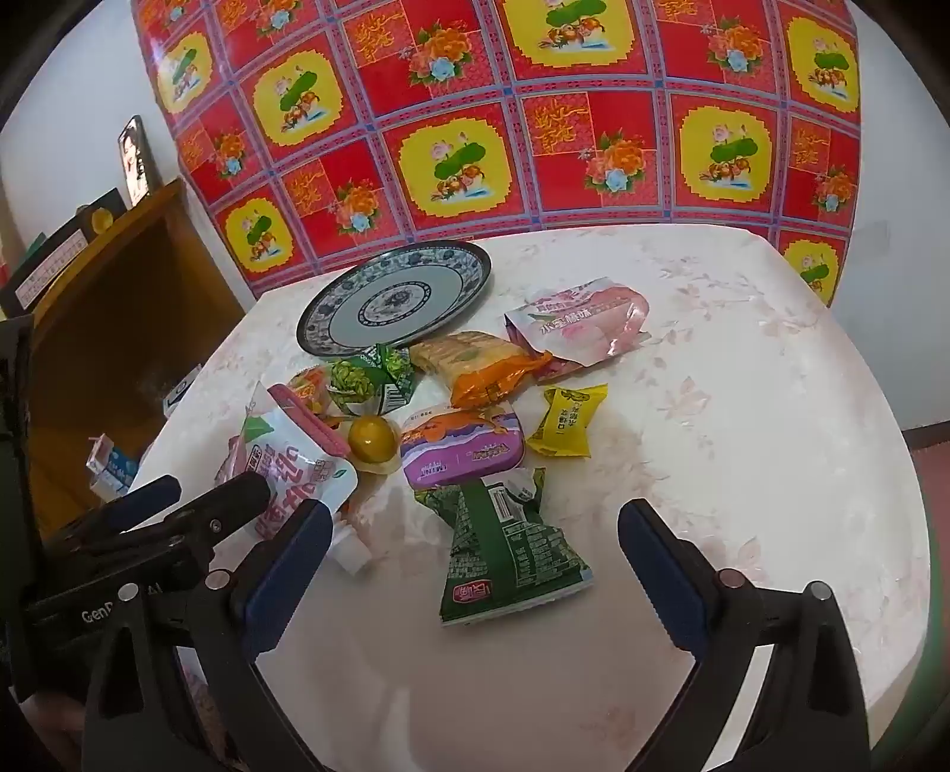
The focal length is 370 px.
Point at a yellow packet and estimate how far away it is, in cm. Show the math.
Position in the image: (562, 432)
Edge pixels: (555, 456), (574, 389)
Size in pixels = √((574 - 555)² + (456 - 389)²) = 70 px
Actual size ≈ 3.3 cm
Depth = focal length × actual size / size in pixels = 370 × 3.3 / 70 = 17.4 cm
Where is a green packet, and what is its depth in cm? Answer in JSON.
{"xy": [509, 561], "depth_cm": 11.2}
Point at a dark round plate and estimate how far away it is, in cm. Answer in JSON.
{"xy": [407, 290], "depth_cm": 31.0}
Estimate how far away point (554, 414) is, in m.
0.164
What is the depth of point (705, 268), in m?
0.236
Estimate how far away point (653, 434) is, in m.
0.161
